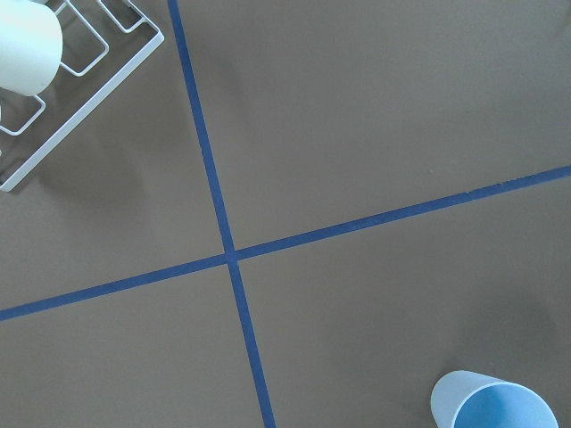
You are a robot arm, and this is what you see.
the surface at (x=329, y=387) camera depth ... 0.379 metres
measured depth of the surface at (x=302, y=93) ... 0.417 metres
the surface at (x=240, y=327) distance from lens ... 0.390 metres
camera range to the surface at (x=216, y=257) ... 0.399 metres
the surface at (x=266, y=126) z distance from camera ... 0.414 metres
